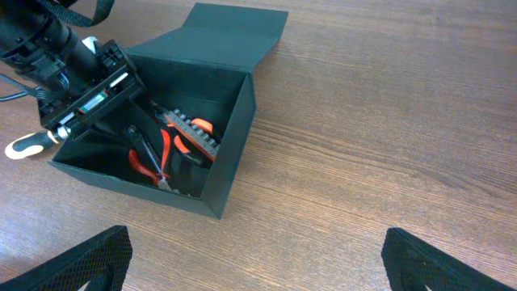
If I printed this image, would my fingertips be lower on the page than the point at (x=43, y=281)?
no

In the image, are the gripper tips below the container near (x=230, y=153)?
yes

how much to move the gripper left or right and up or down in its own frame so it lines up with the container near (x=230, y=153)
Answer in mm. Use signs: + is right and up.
-33, -76

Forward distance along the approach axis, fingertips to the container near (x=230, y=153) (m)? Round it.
0.22

